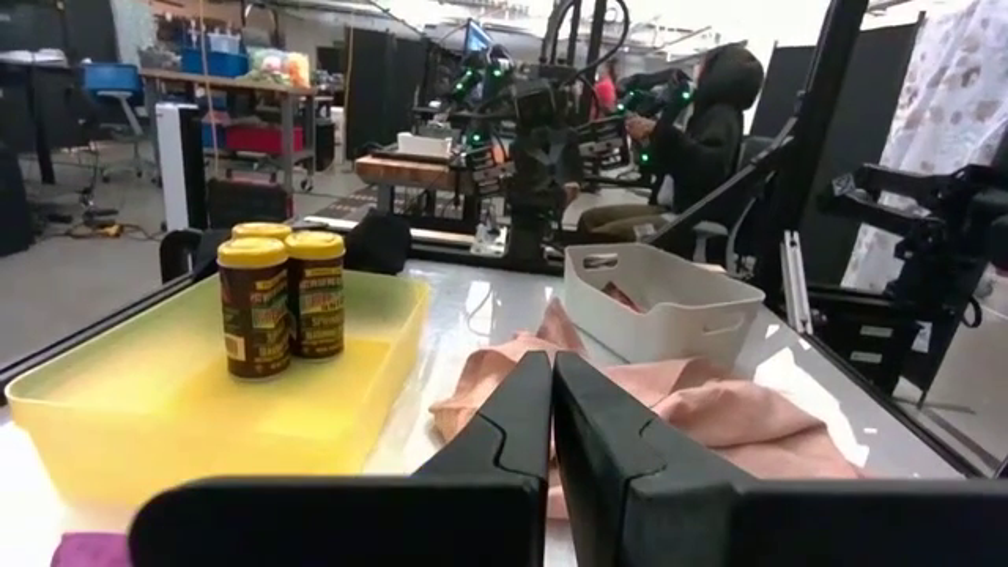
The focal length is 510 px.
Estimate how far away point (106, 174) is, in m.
4.140
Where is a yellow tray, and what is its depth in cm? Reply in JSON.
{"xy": [117, 430], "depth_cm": 26.5}
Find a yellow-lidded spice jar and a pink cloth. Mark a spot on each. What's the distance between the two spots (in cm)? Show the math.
Yellow-lidded spice jar: at (249, 257), depth ≈ 38.3 cm
Pink cloth: at (730, 411), depth ≈ 40.6 cm
Offset in the image plane ≈ 39.2 cm
Depth offset = 40.6 − 38.3 = 2.3 cm
Distance = √(offset in the image plane² + depth offset²) = √(39.2² + 2.3²) = 39.3 cm
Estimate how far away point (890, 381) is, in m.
0.803
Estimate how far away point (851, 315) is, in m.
0.767
